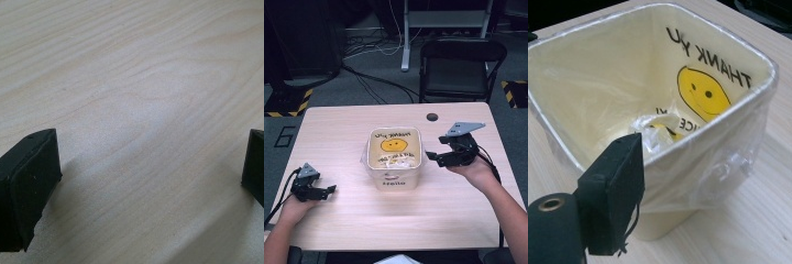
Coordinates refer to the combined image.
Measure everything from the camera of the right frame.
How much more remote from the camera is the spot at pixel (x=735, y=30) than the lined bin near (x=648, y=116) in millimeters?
202
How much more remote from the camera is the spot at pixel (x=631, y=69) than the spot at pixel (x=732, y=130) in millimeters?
120
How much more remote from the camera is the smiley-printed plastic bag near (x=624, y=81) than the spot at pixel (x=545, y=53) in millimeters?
65
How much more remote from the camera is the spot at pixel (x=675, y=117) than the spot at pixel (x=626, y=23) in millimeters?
57
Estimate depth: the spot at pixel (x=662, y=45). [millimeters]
291
